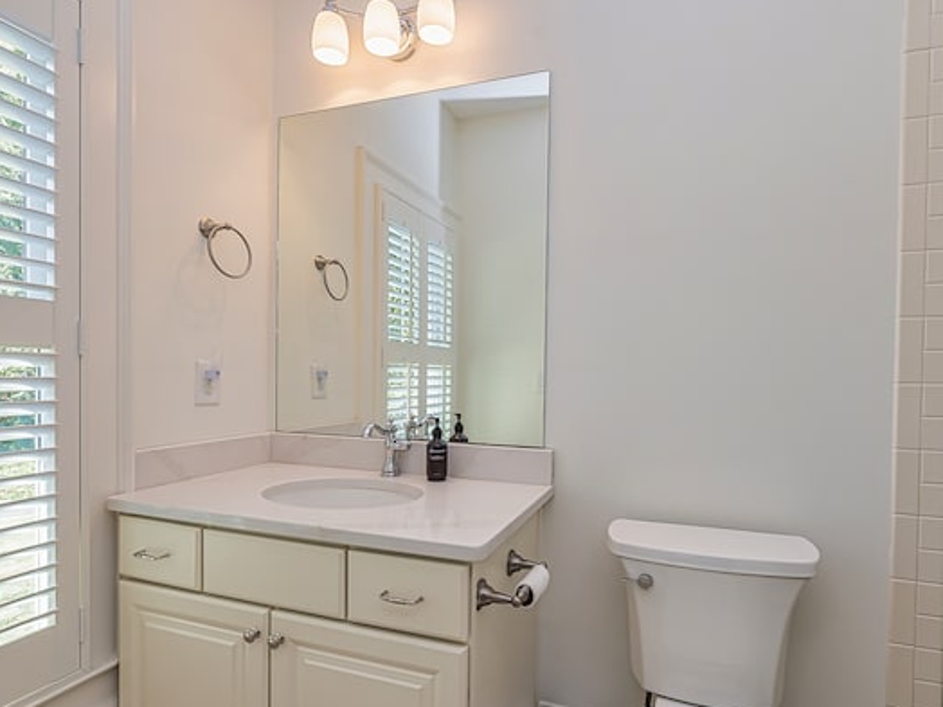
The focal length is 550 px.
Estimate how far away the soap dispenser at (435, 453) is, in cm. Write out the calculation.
Edges: (436, 418), (436, 482)
Physical size: about 18.9 cm
Apparent size = 482 - 418 = 64 px
Depth = focal length * physical size / apparent size = 550 * 18.9 / 64 = 162.4 cm
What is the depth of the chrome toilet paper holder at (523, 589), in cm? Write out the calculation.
Edges: (477, 580), (550, 580)
Physical size: about 14.7 cm
Apparent size = 550 - 477 = 73 px
Depth = focal length * physical size / apparent size = 550 * 14.7 / 73 = 110.8 cm
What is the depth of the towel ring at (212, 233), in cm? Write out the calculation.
Edges: (210, 218), (235, 279)
Physical size: about 20.1 cm
Apparent size = sqrt((235 - 210)^2 + (279 - 218)^2) = 66 px
Depth = focal length * physical size / apparent size = 550 * 20.1 / 66 = 167.5 cm
